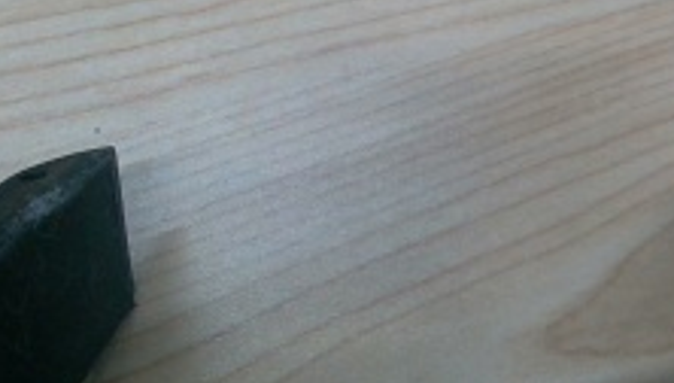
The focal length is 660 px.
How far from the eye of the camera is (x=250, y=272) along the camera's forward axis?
0.102 metres

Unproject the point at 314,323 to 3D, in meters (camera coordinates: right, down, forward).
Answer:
(-0.003, 0.019, 0.099)

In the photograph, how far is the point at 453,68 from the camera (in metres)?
0.113

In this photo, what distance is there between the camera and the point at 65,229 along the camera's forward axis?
0.247ft

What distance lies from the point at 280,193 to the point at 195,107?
0.022 m

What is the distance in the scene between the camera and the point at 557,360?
94mm

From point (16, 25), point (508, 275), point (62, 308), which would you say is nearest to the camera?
point (62, 308)

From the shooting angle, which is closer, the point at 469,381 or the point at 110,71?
the point at 469,381

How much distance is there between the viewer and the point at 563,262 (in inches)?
3.91

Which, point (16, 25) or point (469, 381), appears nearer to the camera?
point (469, 381)

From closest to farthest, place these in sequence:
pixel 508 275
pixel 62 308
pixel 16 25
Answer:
pixel 62 308
pixel 508 275
pixel 16 25

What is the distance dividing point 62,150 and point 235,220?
0.032 m

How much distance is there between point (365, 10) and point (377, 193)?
3.5 centimetres

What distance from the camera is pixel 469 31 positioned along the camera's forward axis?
0.115 meters

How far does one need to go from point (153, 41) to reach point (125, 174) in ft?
0.084

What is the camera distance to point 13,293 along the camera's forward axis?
6.8cm

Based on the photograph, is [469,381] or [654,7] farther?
[654,7]

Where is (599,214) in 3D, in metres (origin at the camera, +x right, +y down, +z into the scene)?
(0.042, 0.004, 0.102)

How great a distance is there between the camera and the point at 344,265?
102mm

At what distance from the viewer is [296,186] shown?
107 millimetres

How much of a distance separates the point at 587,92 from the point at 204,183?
0.217 feet

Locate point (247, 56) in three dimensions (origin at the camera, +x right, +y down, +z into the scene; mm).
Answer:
(-15, -24, 117)
